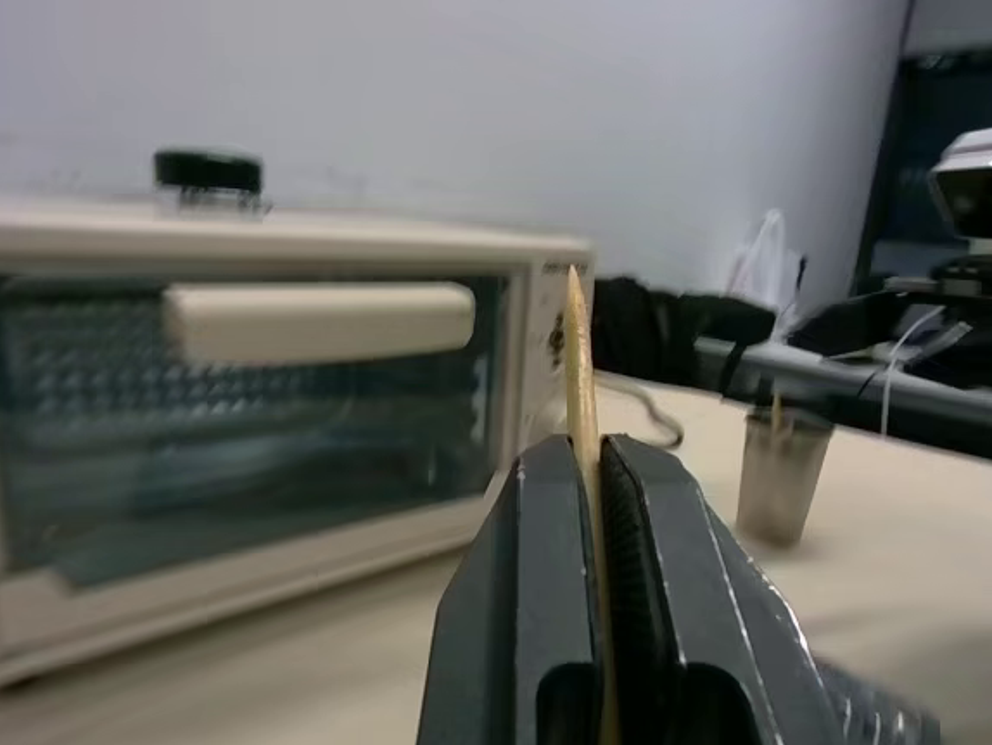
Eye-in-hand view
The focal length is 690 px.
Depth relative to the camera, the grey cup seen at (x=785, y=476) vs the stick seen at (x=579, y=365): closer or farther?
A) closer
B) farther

B

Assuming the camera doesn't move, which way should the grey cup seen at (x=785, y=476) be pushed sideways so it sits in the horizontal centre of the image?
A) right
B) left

B

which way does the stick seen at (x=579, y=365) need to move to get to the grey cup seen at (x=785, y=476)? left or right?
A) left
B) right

B

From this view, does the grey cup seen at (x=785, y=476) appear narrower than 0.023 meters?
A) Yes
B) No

B

